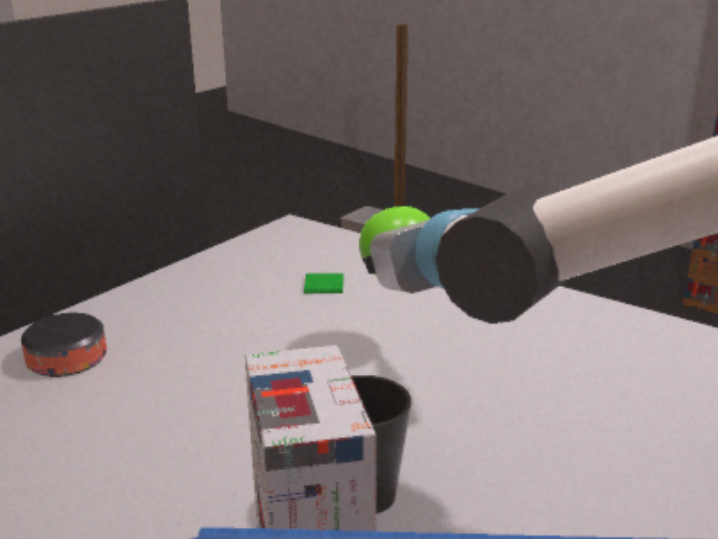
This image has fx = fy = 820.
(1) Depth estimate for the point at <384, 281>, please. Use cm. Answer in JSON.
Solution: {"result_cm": 71.8}
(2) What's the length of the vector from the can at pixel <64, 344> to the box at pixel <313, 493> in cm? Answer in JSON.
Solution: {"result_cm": 45.5}
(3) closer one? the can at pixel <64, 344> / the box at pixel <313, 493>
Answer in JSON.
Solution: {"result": "box"}
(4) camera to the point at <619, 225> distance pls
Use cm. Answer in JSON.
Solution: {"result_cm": 53.5}
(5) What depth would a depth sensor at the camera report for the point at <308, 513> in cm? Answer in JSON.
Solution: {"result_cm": 44.6}
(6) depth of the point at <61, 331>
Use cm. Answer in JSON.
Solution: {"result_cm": 82.9}
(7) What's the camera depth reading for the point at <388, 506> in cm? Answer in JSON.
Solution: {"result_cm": 63.6}
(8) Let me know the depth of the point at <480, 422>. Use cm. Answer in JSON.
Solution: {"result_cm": 74.6}
